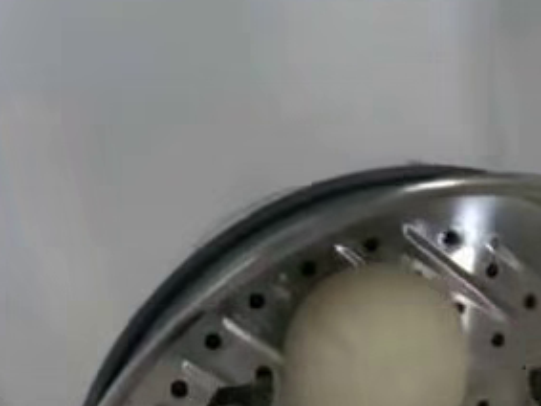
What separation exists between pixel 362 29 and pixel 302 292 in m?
0.21

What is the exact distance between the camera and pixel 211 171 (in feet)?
1.32

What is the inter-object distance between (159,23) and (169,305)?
0.22m

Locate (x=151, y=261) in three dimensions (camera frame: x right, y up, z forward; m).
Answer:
(-0.070, -0.036, 0.401)

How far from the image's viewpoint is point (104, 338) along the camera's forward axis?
400mm

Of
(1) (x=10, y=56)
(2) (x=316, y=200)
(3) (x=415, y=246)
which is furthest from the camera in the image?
(1) (x=10, y=56)

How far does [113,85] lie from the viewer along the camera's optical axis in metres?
0.39

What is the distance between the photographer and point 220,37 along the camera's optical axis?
0.40 meters

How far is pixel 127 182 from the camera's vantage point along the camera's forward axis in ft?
1.30

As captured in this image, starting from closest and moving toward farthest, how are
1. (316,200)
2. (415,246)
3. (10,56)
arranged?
(316,200) < (415,246) < (10,56)

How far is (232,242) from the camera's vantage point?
0.24 m

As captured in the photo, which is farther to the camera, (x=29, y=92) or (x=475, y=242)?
(x=29, y=92)

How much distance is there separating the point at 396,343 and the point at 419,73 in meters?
0.24

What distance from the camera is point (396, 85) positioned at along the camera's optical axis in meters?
0.41

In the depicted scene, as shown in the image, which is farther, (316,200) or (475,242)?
(475,242)

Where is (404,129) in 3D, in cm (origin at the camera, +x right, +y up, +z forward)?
(8.9, 4.9, 41.2)

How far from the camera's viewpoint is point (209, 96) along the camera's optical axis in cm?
39.9

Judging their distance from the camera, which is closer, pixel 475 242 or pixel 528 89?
pixel 475 242

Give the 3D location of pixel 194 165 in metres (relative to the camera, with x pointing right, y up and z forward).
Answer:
(-0.044, 0.022, 0.400)

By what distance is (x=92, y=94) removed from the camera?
1.285ft

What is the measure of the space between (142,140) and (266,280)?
0.563 feet

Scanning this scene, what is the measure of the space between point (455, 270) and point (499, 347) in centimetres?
4.3

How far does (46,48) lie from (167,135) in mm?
80
